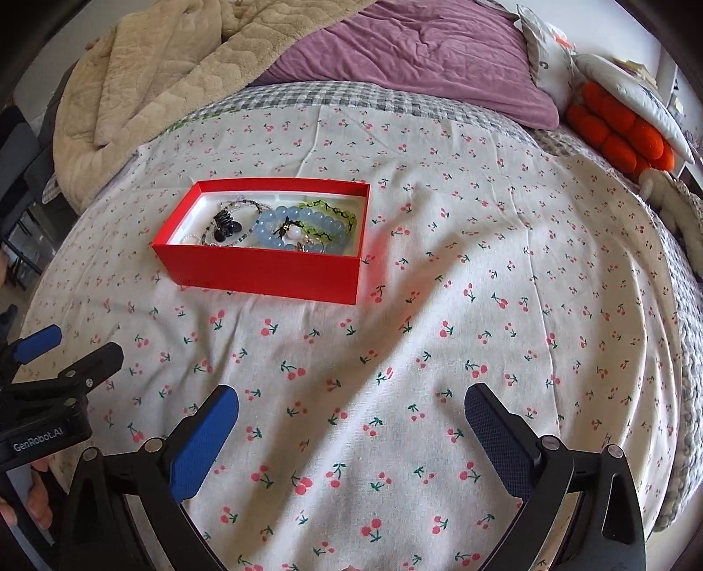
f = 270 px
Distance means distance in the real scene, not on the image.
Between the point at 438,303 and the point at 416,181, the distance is 17.5 cm.
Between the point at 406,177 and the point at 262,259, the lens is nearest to the point at 262,259.
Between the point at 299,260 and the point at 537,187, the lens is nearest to the point at 299,260.
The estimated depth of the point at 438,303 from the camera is 20.1 cm.
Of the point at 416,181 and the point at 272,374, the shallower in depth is the point at 272,374.
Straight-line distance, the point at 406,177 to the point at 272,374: 26.1 cm.
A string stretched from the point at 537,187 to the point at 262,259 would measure 39.0 cm.
